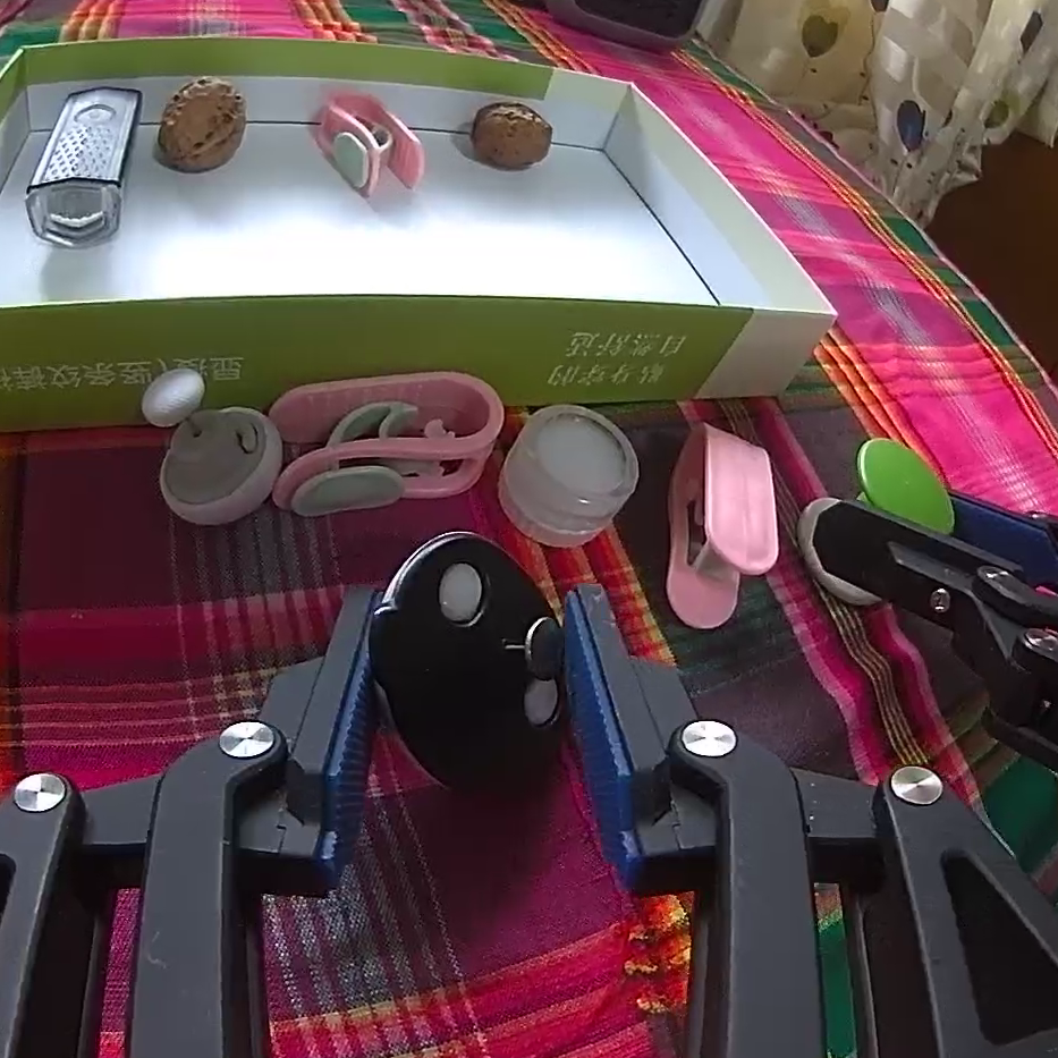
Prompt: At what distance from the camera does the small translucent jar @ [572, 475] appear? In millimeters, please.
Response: 142 mm

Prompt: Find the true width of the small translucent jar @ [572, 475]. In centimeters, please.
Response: 2.6 cm

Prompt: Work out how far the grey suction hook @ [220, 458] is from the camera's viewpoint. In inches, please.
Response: 4.9 in

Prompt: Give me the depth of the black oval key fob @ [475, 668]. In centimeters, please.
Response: 10.5 cm

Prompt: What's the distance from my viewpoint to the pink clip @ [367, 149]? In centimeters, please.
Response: 20.7 cm

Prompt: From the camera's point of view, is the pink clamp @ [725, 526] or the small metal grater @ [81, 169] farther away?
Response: the small metal grater

